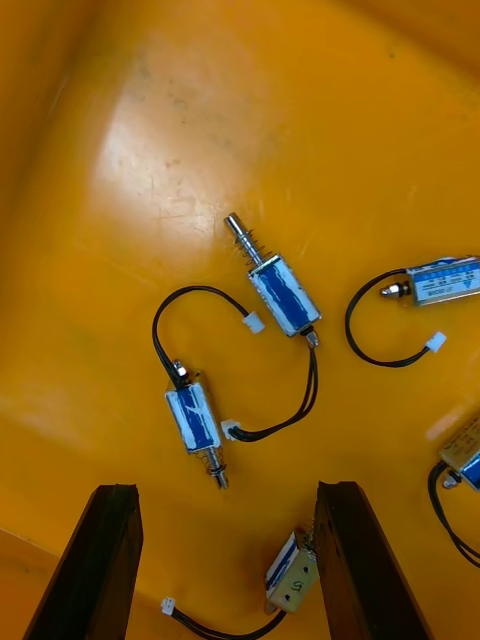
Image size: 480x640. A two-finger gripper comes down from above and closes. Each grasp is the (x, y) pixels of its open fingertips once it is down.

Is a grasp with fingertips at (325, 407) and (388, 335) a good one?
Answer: No

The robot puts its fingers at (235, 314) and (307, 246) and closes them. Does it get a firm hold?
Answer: Yes

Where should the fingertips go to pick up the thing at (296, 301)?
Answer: [[233, 308], [312, 252]]

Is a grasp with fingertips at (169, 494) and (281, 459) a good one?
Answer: No

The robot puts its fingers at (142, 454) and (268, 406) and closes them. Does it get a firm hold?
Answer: Yes

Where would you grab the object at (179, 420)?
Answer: [[155, 425], [240, 394]]

